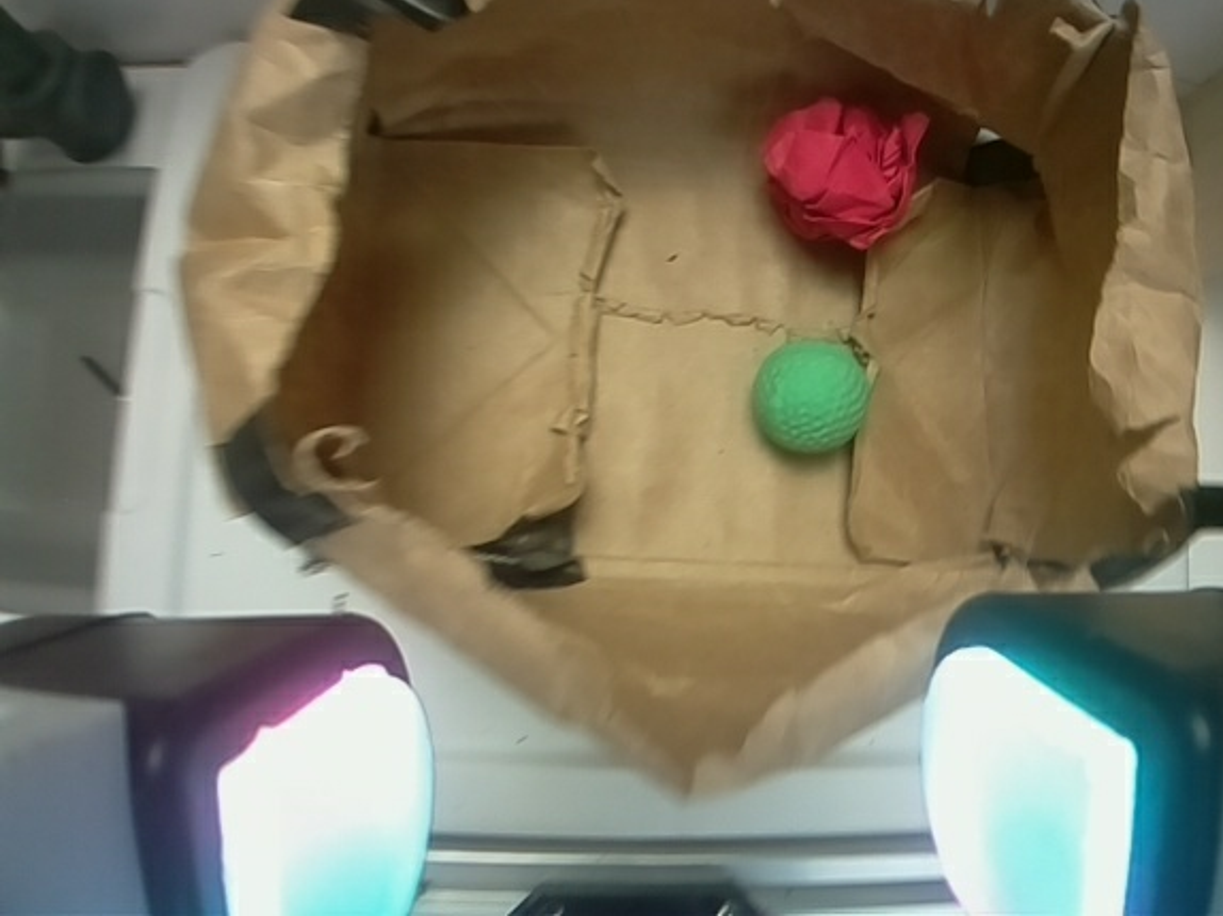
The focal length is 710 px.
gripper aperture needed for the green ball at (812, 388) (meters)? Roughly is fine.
Edge to edge, the green ball at (812, 388) spans 0.04 meters.
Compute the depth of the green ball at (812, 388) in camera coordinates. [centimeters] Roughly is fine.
In this image, the depth of the green ball at (812, 388) is roughly 23 centimeters.
